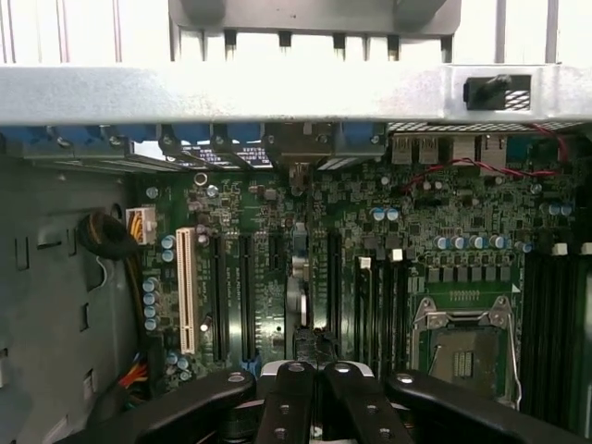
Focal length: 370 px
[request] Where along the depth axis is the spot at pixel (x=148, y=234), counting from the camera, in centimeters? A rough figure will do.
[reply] 24 centimeters
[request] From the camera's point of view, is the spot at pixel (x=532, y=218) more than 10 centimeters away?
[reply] yep
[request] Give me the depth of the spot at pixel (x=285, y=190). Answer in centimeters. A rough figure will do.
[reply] 25 centimeters
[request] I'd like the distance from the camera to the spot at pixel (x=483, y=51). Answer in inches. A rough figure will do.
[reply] 11 inches
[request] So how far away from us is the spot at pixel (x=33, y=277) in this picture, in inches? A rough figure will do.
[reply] 6 inches
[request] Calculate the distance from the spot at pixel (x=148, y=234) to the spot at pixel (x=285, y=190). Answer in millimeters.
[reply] 96 millimeters
